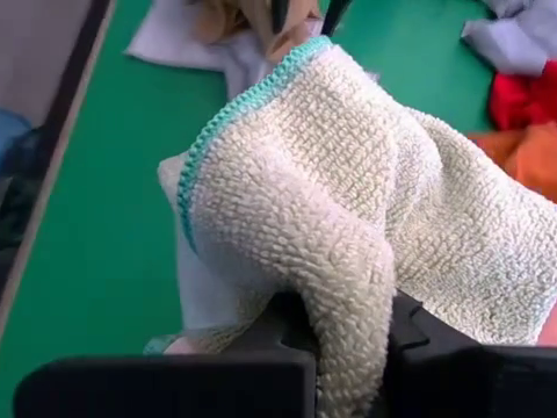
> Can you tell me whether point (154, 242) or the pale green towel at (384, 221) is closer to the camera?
The pale green towel at (384, 221).
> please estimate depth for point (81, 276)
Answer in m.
Approx. 0.320 m.
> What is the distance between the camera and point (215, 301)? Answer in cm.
Approx. 10.3 cm.
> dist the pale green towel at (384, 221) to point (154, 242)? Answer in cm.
Approx. 28.2 cm.
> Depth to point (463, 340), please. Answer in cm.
Approx. 6.1 cm.
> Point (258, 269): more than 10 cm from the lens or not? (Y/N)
N.
